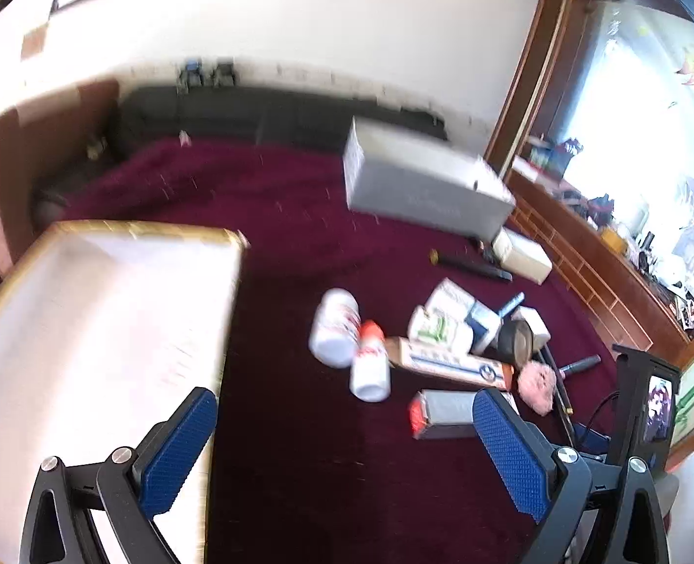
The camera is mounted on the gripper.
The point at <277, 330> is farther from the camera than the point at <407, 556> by 12.1 centimeters.
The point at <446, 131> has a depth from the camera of 160.2 centimeters.
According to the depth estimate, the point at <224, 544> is 11.0 centimeters from the camera.
